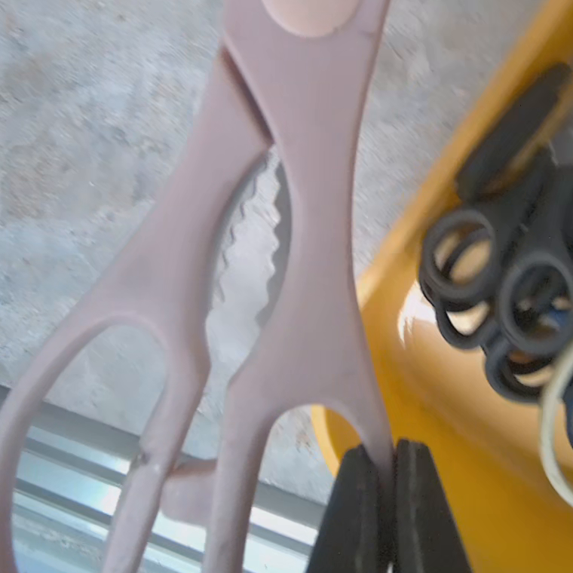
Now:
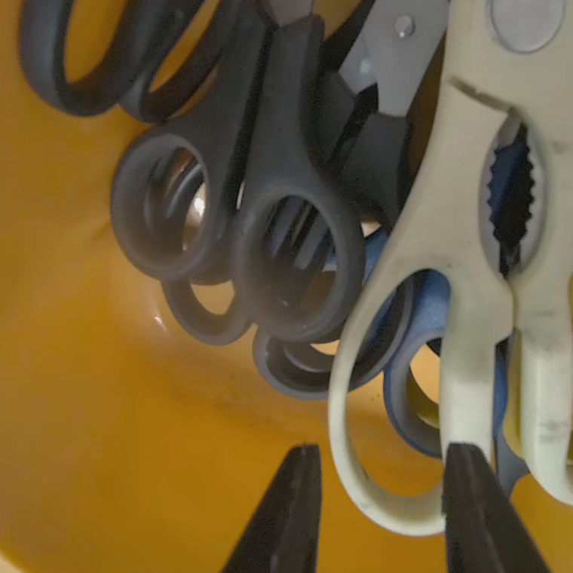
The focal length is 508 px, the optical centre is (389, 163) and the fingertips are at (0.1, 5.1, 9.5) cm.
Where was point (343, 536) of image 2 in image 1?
[522, 507]
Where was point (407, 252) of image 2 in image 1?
out of view
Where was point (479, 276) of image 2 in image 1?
out of view
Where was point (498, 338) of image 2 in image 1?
out of view
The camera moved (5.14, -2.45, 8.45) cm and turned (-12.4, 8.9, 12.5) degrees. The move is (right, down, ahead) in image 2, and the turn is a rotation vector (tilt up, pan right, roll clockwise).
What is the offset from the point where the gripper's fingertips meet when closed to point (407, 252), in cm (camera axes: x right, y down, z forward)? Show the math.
Same point in image 1: out of view, so can't triangulate
Depth ~ 9.7 cm
Right of the camera = (x - centre x) * depth / focal length = (407 - 389) * 9.7 / 508 = 0.3 cm
Down from the camera = (y - centre y) * depth / focal length = (252 - 163) * 9.7 / 508 = 1.7 cm
From the fingertips = (right, down, depth) - fingertips = (0.3, 1.7, 9.7) - (0.1, 5.1, 9.5) = (0.2, -3.4, 0.2) cm
Would the fingertips close on that exact spot? no
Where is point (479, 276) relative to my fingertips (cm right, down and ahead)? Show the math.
Same point in image 1: out of view, so can't triangulate
Depth ~ 9.9 cm
Right of the camera ~ 1.8 cm
Down from the camera ~ 2.0 cm
From the fingertips = (right, down, depth) - fingertips = (1.8, 2.0, 9.9) - (0.1, 5.1, 9.5) = (1.7, -3.1, 0.4) cm
Would the fingertips close on that exact spot? no
